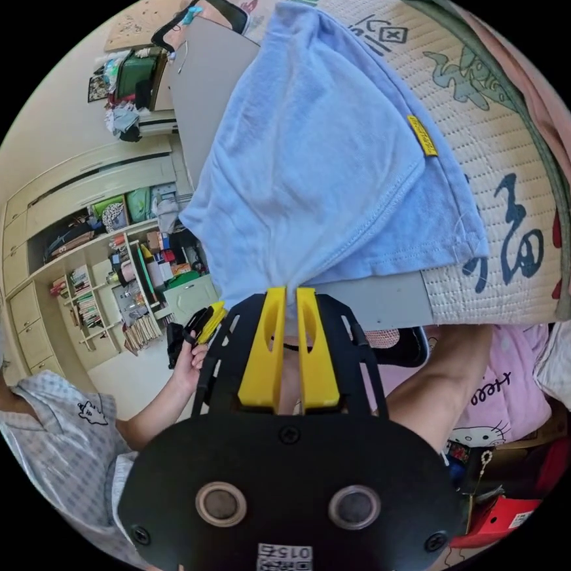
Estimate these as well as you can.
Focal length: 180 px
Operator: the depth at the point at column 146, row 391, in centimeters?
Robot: The camera is separated from the point at column 146, row 391 by 209.3 centimeters.
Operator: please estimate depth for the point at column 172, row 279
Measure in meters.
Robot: Along the camera's viewing axis, the point at column 172, row 279 is 2.381 meters out.
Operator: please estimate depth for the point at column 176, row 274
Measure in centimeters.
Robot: The distance between the lens and the point at column 176, row 274 is 245.5 centimeters.
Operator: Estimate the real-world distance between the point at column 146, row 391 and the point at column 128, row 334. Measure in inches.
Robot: The real-world distance between the point at column 146, row 391 and the point at column 128, row 334 is approximately 42.0 inches.
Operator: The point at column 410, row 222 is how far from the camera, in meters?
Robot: The z-distance from the camera to the point at column 410, row 222 is 0.164 meters.
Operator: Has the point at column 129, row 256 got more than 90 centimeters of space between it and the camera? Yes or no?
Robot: yes
